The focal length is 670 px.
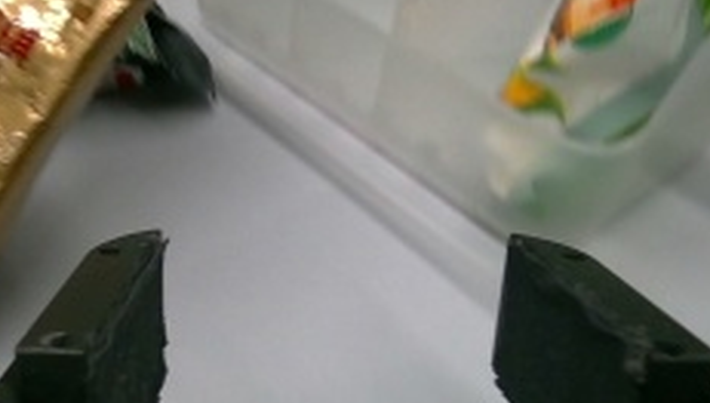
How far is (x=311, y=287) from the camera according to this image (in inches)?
8.35

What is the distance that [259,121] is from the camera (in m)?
0.276

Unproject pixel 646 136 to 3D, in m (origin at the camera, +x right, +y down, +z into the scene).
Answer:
(0.080, -0.018, 0.199)

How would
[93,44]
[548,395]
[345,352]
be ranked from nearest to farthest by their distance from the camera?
[548,395] → [93,44] → [345,352]

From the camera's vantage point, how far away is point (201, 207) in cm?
23.3

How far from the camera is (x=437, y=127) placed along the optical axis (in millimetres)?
235

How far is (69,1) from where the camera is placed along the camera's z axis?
0.484 feet

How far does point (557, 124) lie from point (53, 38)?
0.512 feet

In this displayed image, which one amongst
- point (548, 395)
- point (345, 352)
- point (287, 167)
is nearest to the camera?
point (548, 395)

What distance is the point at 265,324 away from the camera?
7.81 inches

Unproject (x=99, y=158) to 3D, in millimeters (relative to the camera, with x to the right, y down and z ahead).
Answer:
(-97, -17, 246)

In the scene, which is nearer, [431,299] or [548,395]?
[548,395]

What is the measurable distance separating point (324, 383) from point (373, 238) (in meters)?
0.062

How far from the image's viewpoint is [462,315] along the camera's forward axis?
0.696 ft

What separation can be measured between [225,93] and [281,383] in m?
0.147

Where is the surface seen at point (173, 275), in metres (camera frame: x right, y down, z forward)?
(-0.058, 0.024, 0.208)

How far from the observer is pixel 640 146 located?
20.1 cm

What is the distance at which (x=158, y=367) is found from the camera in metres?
0.087

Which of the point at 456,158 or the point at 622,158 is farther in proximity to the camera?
the point at 456,158

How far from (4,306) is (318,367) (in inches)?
3.81

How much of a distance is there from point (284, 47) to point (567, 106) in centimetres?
11.7

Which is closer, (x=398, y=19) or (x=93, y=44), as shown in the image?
(x=93, y=44)

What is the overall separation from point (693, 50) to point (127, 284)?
17.8 centimetres
